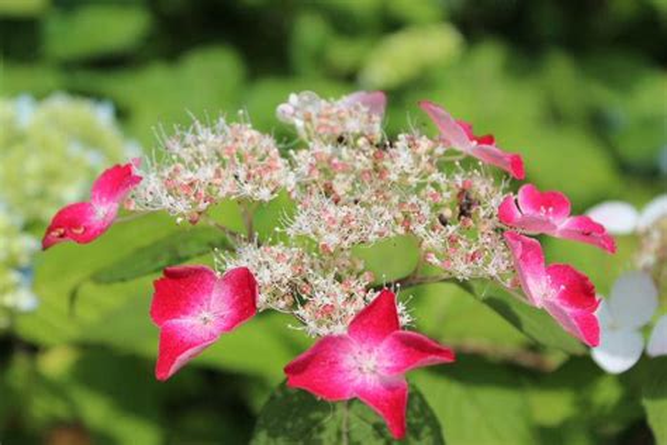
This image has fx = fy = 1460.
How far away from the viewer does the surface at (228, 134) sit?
28.8 centimeters

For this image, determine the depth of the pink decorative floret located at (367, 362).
24.7 centimeters

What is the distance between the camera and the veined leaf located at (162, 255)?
30.0 centimeters

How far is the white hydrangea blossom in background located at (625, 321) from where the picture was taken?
31.9 centimeters

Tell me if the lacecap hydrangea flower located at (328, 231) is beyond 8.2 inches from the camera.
yes

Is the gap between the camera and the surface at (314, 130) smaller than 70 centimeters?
yes

